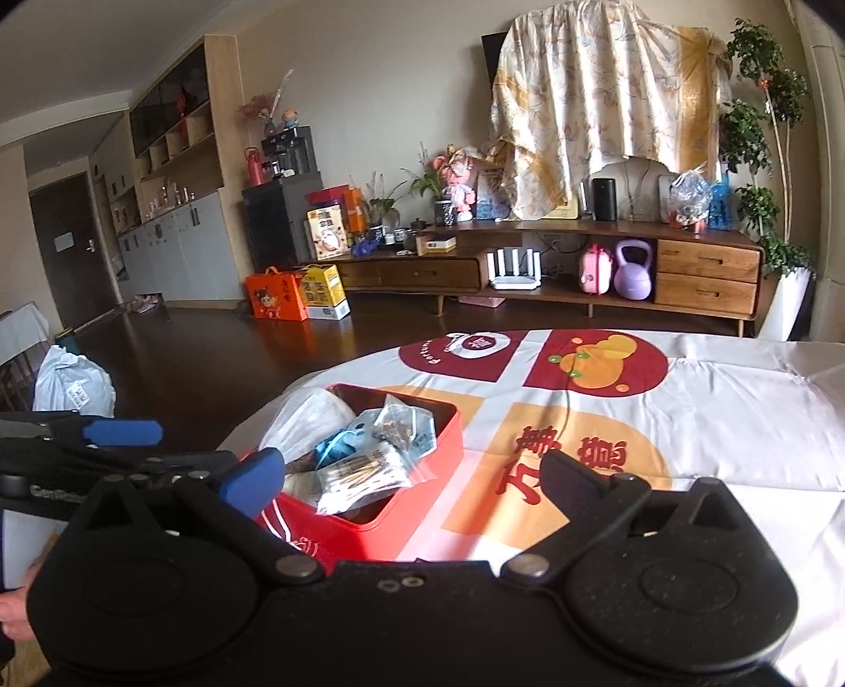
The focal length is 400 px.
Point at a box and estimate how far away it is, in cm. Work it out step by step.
Pixel: (321, 287)
Edge pixels: (313, 265), (327, 306)
Size in the image = √((327 − 313)² + (306 − 265)²) = 43 px
Real size ≈ 25.7 cm
Depth = focal length × real size ÷ size in the image = 400 × 25.7 ÷ 43 = 239.1 cm
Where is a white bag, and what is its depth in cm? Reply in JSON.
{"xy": [83, 387], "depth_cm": 65.9}
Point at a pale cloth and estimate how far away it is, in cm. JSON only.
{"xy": [597, 84], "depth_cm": 134.3}
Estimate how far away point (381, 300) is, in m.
2.470
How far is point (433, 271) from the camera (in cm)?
197.7
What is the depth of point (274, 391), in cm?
170.4
